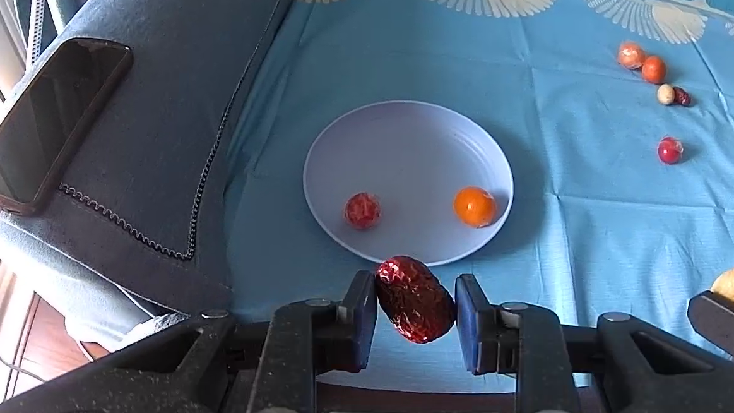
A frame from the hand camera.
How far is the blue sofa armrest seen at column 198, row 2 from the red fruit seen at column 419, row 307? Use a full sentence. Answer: In the real scene, the blue sofa armrest seen at column 198, row 2 and the red fruit seen at column 419, row 307 are separated by 424 millimeters, point to point.
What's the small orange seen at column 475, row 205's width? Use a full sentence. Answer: Side to side, the width of the small orange seen at column 475, row 205 is about 39 millimeters.
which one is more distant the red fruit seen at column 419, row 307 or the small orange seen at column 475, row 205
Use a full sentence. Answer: Between the small orange seen at column 475, row 205 and the red fruit seen at column 419, row 307, the one that lies farther from the camera is the small orange.
